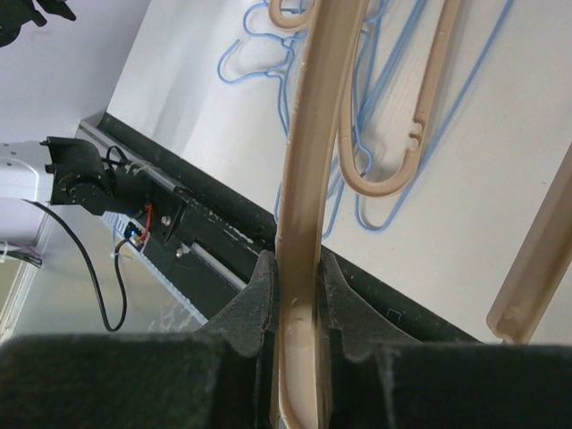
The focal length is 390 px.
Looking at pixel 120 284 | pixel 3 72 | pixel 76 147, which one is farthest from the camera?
pixel 3 72

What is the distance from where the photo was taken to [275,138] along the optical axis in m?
0.479

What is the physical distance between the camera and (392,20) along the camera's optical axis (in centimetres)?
40.5

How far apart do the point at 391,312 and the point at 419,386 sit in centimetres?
34.8

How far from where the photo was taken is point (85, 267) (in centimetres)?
70.1

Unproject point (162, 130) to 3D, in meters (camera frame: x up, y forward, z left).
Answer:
(0.136, 0.629, 0.198)

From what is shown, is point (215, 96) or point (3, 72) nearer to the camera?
point (215, 96)

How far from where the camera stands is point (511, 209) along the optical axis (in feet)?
1.012

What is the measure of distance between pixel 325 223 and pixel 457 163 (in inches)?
5.75

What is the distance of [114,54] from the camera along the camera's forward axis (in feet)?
2.594

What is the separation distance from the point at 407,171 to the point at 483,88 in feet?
0.323

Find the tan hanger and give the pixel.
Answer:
[314,134]

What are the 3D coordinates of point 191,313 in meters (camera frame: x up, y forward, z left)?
(-0.130, 0.514, 0.124)

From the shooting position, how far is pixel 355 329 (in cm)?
7.6

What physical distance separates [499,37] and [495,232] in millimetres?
177

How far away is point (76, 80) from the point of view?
2.516 feet

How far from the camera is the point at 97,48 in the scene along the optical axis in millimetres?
767

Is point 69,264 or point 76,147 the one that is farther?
point 69,264
